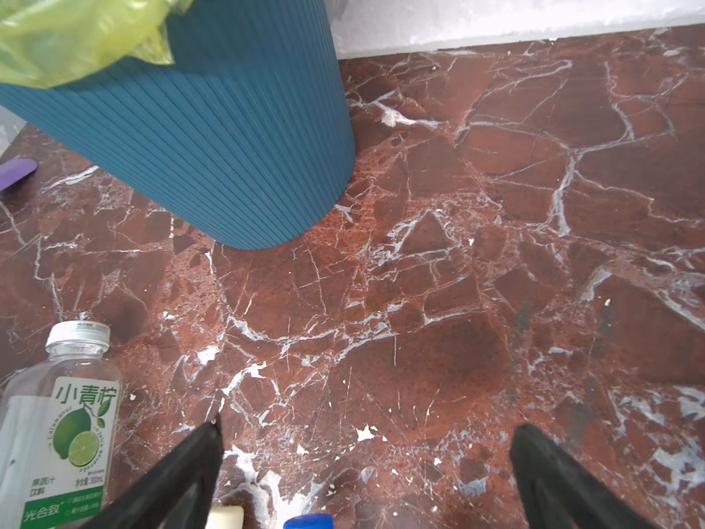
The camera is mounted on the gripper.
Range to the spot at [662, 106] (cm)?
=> 25.2
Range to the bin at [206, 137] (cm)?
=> 18.2
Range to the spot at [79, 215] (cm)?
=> 40.7
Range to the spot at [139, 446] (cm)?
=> 25.8
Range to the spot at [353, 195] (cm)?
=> 30.2
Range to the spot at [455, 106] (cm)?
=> 31.2
